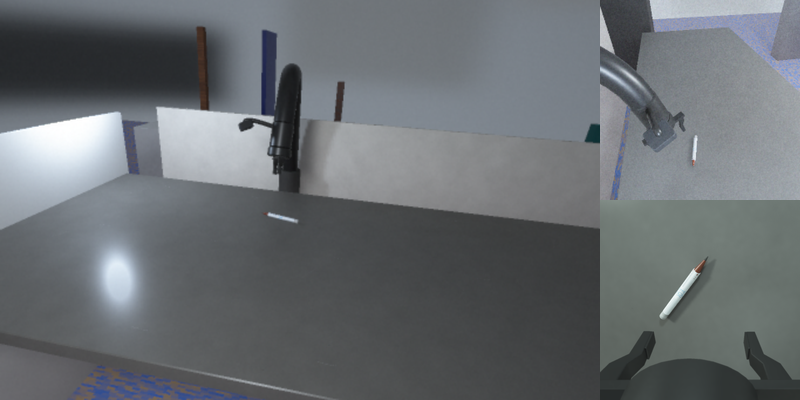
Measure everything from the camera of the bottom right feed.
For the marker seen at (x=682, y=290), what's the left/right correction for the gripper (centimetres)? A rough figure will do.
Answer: That's 3cm to the left.
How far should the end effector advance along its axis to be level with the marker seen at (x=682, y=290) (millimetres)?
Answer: The marker seen at (x=682, y=290): 121mm.
